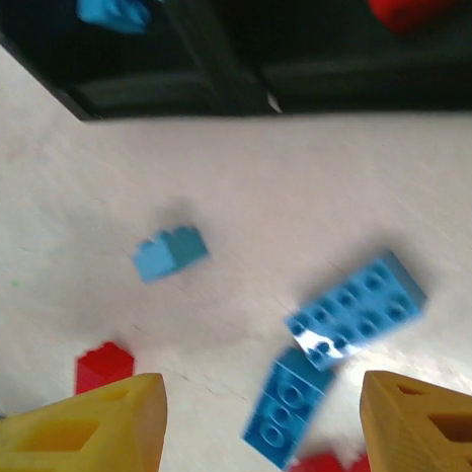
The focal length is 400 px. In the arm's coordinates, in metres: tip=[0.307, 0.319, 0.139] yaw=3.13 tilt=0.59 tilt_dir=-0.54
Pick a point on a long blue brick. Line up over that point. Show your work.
Long blue brick: pixel (357, 304)
Where the gripper would land: (374, 288)
Offset right in the image ≈ -0.008 m
Offset up in the image ≈ -0.009 m
Image right, in the arm's axes = (cos(yaw), sin(yaw)) = (cos(3.13), sin(3.13)) = (-1.000, 0.012)
Image up, in the arm's axes = (-sin(yaw), cos(yaw)) = (-0.012, -1.000)
Move = offset right · image right + offset up · image up = -0.008 · (-1.000, 0.012) + (-0.009) · (-0.012, -1.000) = (0.008, 0.009) m
New position = tip + move = (0.307, 0.319) + (0.008, 0.009) = (0.315, 0.328) m
Distance to move = √(0.008² + 0.009²) = 0.012 m
Already lined up (within 0.02 m)? 0.012 < 0.02, so yes
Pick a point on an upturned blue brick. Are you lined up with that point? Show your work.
Upturned blue brick: pixel (286, 405)
Where the gripper would land: (374, 288)
Offset right in the image ≈ -0.046 m
Offset up in the image ≈ -0.075 m
Image right, in the arm's axes = (cos(yaw), sin(yaw)) = (cos(3.13), sin(3.13)) = (-1.000, 0.012)
Image up, in the arm's axes = (-sin(yaw), cos(yaw)) = (-0.012, -1.000)
Move = offset right · image right + offset up · image up = -0.046 · (-1.000, 0.012) + (-0.075) · (-0.012, -1.000) = (0.047, 0.074) m
New position = tip + move = (0.307, 0.319) + (0.047, 0.074) = (0.354, 0.393) m
Distance to move = √(0.047² + 0.074²) = 0.088 m
Lined up (within 0.02 m)? 0.088 ≥ 0.02, so no
